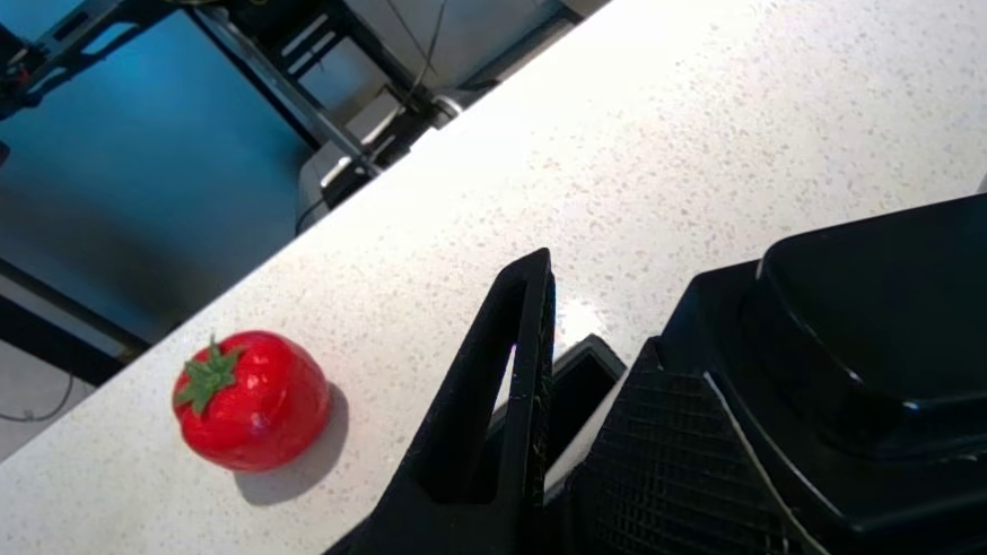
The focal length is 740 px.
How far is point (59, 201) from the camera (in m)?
1.504
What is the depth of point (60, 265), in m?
1.579
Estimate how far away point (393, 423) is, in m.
0.420
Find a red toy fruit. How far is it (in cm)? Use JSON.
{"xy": [250, 415], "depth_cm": 38.2}
